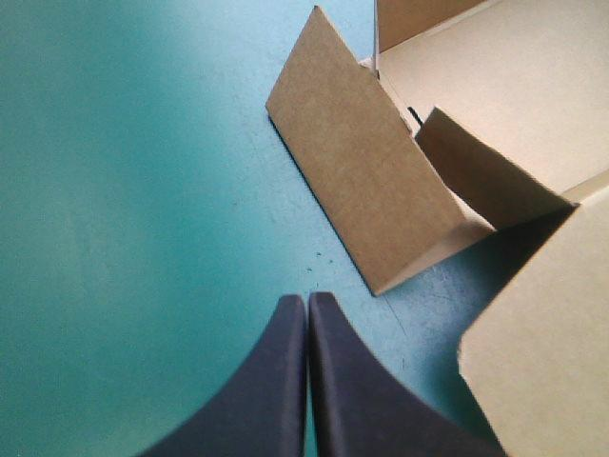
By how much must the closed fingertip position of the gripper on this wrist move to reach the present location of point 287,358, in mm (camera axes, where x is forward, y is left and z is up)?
(-34, 4, 4)

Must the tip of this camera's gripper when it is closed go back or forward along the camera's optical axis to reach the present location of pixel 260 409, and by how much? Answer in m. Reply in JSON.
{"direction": "back", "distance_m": 0.051}

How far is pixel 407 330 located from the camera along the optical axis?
31.9 centimetres

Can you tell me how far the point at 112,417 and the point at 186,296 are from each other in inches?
3.54

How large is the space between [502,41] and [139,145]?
12.51 inches

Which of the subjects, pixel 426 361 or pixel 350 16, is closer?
pixel 426 361

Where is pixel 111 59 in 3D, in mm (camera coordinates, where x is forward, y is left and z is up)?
(436, 174, 134)

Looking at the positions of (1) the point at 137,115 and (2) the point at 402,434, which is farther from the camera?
(1) the point at 137,115

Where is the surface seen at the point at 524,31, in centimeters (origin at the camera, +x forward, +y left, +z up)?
(40.0, -18.8, 14.6)

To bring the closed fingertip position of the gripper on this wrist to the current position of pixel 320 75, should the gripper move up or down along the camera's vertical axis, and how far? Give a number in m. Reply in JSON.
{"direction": "up", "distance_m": 0.121}

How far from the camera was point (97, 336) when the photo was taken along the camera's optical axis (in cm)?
33.9

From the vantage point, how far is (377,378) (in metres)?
0.078

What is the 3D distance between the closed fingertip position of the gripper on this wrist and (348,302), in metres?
0.216

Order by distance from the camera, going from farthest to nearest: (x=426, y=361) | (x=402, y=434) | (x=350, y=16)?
(x=350, y=16) > (x=426, y=361) > (x=402, y=434)

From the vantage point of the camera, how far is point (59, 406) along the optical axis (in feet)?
1.060

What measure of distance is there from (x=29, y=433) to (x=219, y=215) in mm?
194

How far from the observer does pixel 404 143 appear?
277mm

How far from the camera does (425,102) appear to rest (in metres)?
0.385

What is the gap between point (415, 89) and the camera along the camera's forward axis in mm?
391

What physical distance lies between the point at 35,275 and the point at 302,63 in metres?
0.256

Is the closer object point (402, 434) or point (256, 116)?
point (402, 434)

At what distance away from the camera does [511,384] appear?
0.230 metres

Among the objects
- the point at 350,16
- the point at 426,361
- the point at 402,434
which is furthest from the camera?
the point at 350,16

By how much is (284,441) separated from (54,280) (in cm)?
35.1

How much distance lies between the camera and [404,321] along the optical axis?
1.056 ft

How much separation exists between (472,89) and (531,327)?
0.724 feet

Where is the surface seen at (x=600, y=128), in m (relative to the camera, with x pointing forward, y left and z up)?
(0.358, -0.226, 0.058)
